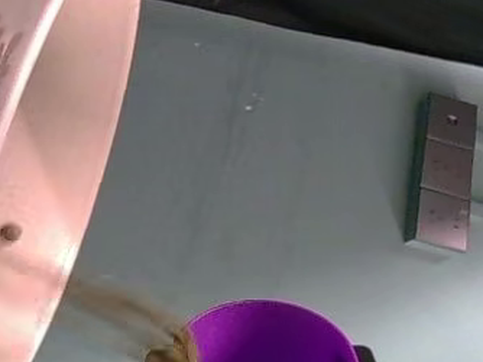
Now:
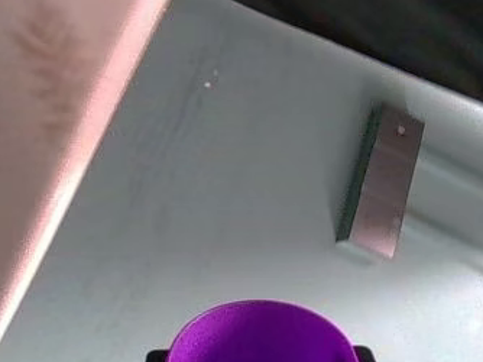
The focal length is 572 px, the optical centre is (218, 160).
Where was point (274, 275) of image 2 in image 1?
[345, 286]
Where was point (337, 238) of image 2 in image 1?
[405, 238]
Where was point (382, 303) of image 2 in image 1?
[464, 298]
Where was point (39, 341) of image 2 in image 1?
out of view
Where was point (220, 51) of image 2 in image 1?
[255, 73]
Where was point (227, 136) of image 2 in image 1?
[276, 155]
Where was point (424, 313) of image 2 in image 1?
out of view
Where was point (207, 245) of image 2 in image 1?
[272, 266]
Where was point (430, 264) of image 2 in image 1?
out of view
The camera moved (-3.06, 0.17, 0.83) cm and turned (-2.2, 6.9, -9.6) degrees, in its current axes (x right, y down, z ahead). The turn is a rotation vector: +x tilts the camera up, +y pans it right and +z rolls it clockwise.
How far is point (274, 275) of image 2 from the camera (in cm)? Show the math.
In image 1: (345, 286)
Lens distortion: small
With the camera's turn undone = (345, 286) rotated by (2.2, -6.9, 9.6) degrees = (254, 275)
Parallax in x = 254 − 274 = -20 px
Pixels from centre = 254 − 218 = 36 px
Depth = (focal length × move right − pixels from centre × move ahead) / parallax = (572 × (-3.06) − 36 × 0.83) / (-20) = (-1750.32 − 29.88) / (-20) = -1780.2 / (-20) = 89.0 cm
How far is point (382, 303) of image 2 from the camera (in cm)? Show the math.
In image 1: (464, 298)
Lens distortion: small
With the camera's turn undone = (464, 298) rotated by (2.2, -6.9, 9.6) degrees = (362, 301)
Parallax in x = 362 − 382 = -20 px
Pixels from centre = 362 − 218 = 144 px
Depth = (focal length × move right − pixels from centre × move ahead) / parallax = (572 × (-3.06) − 144 × 0.83) / (-20) = (-1750.32 − 119.52) / (-20) = -1869.84 / (-20) = 93.5 cm
